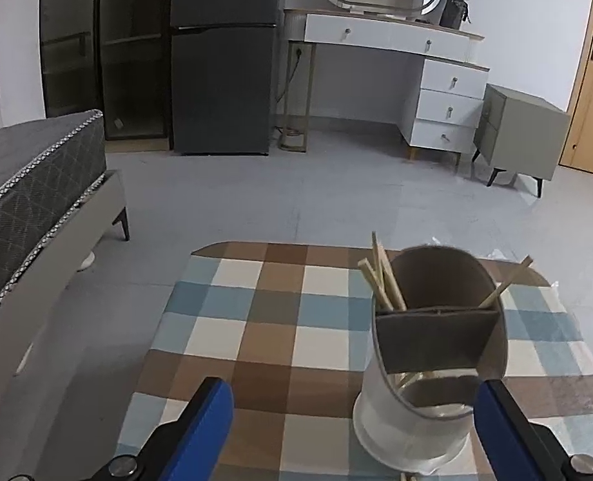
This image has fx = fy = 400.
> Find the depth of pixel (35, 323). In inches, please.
28.9 in.
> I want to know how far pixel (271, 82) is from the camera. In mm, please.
1741 mm.
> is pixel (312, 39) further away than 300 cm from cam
Nope.
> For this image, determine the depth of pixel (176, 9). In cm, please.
151.7 cm.
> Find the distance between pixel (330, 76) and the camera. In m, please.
2.231 m.
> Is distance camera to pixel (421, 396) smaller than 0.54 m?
Yep.
